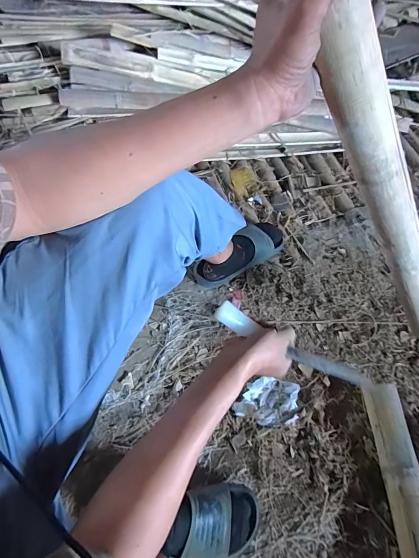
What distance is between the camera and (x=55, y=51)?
988 millimetres

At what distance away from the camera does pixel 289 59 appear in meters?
0.261

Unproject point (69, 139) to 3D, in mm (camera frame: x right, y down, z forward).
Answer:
(-142, -142, 327)

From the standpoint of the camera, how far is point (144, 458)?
1.209 feet

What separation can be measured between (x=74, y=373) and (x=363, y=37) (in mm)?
460

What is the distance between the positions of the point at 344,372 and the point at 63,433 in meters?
0.469

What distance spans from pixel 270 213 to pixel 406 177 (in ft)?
2.027

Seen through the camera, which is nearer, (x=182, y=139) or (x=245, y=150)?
(x=182, y=139)

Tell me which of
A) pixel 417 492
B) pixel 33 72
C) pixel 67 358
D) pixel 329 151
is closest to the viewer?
pixel 67 358

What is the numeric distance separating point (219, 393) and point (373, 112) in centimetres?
35.6

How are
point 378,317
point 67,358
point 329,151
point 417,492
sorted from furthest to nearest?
point 329,151 → point 378,317 → point 417,492 → point 67,358

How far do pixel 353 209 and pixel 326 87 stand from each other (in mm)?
807

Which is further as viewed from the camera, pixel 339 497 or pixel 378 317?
pixel 378 317

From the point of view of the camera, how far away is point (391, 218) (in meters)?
0.426

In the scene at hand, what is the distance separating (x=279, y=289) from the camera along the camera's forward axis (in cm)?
91.0

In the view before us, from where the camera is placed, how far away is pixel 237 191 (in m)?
1.041

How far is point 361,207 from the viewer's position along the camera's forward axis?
1047mm

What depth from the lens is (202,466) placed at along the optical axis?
673 mm

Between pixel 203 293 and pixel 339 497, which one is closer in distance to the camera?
pixel 339 497

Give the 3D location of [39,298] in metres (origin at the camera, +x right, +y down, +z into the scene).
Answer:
(-0.204, 0.023, 0.384)

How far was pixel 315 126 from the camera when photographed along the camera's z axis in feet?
3.609

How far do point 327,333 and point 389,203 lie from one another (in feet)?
1.691

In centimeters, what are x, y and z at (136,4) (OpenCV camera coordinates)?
(-23.7, -89.4, 104.2)
